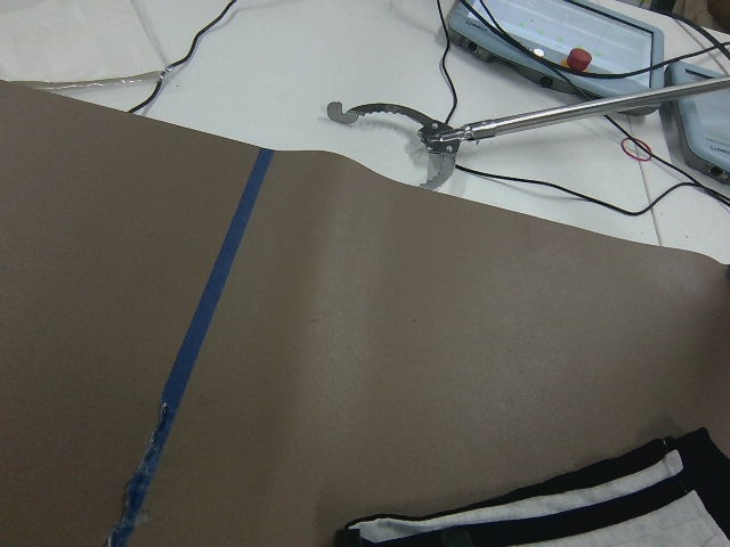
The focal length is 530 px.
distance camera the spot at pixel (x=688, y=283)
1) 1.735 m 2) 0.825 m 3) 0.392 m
3) 0.392 m
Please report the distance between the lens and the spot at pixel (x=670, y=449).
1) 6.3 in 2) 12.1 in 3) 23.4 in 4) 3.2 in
2) 12.1 in
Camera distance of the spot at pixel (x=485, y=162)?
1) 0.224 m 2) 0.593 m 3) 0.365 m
2) 0.593 m
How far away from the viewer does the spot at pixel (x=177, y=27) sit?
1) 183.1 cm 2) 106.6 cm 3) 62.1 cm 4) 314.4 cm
3) 62.1 cm
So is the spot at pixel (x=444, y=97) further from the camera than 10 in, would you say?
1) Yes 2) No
1) Yes
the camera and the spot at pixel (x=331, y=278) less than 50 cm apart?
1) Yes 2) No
1) Yes
